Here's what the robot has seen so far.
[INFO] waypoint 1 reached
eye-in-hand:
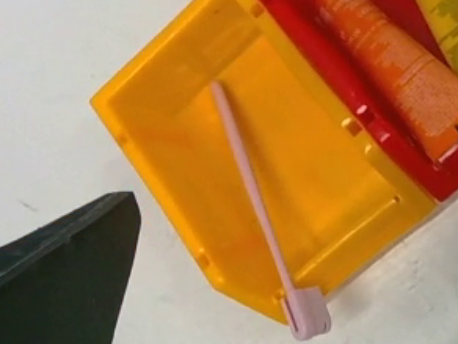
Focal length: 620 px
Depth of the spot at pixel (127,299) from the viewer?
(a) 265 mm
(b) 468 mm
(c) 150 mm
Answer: b
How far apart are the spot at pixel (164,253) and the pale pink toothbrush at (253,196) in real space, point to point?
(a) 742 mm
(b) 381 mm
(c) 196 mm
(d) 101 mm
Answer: d
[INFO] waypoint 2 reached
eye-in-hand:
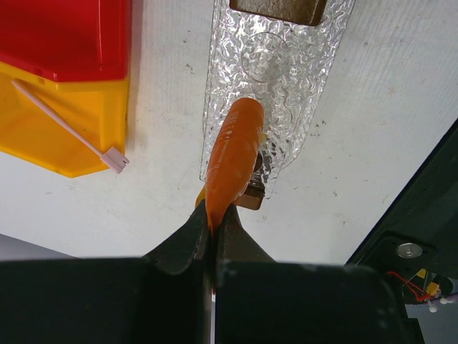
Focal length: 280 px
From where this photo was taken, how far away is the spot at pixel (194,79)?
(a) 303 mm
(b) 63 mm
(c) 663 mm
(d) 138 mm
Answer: a
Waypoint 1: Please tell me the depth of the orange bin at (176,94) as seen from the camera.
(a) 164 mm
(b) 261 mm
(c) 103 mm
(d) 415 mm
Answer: d
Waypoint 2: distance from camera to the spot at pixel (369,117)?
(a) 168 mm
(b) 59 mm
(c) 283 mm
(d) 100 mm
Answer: c
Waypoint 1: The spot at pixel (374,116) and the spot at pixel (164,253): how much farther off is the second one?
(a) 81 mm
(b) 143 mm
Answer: b
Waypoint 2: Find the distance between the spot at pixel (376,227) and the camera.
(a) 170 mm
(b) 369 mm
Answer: b
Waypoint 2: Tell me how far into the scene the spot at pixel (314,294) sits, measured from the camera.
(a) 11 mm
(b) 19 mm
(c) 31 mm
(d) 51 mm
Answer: c
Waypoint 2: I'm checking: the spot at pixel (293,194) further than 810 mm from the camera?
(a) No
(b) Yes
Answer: a
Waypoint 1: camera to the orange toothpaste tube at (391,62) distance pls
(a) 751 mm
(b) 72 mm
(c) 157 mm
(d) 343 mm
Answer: d
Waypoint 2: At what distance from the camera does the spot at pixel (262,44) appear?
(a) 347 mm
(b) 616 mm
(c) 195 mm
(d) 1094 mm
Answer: c
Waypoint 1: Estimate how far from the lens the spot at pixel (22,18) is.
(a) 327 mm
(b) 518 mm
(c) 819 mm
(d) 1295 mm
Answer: b
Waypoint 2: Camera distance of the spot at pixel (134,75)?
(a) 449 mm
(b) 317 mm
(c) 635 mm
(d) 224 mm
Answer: b
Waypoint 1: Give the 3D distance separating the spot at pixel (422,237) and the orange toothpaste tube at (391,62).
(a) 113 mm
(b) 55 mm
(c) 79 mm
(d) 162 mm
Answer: a
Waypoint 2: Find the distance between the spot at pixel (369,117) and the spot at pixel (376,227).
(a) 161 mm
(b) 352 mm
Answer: a
